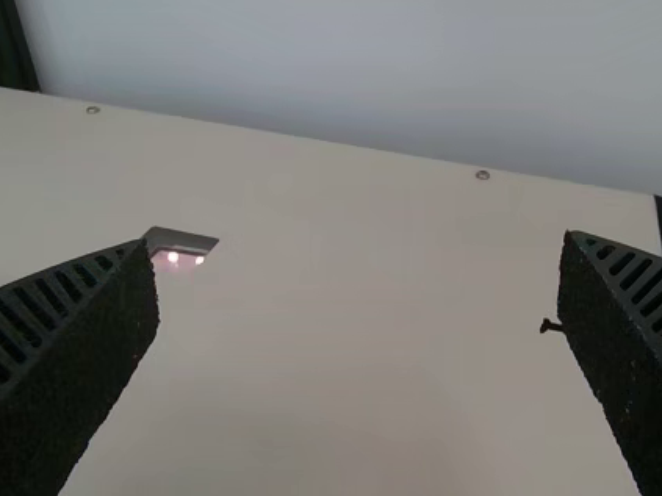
point (351, 257) observed depth = 49.7 cm
lens-to-point (230, 8) distance = 68.2 cm
point (498, 147) depth beyond point (224, 244) = 14.1 cm
lens-to-point (230, 243) distance = 51.5 cm
